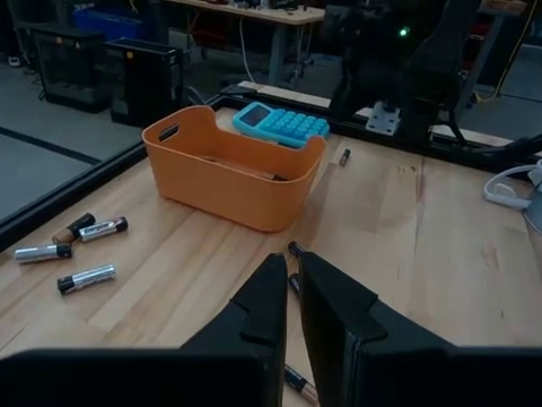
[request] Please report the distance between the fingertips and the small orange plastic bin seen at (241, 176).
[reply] The small orange plastic bin seen at (241, 176) sits 27.5 centimetres from the gripper's fingertips.
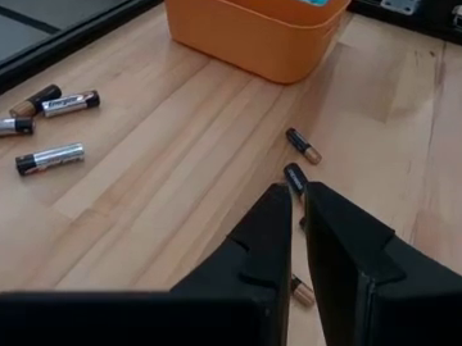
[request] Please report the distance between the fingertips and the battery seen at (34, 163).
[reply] The battery seen at (34, 163) sits 27.5 centimetres from the gripper's fingertips.
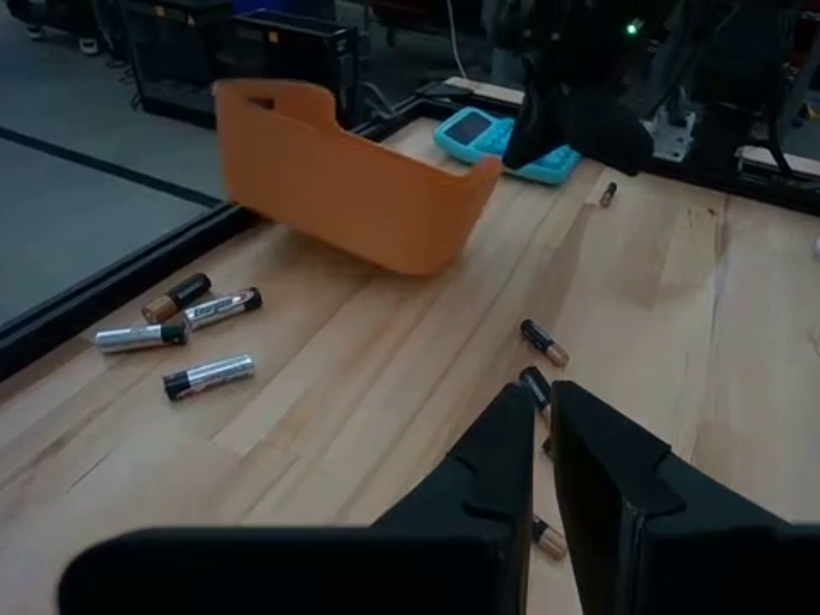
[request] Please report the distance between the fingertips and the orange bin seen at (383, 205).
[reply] The orange bin seen at (383, 205) sits 28.9 centimetres from the gripper's fingertips.
